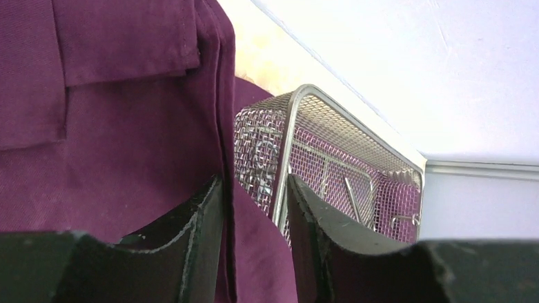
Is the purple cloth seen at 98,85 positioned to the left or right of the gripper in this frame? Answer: Left for the purple cloth seen at 98,85.
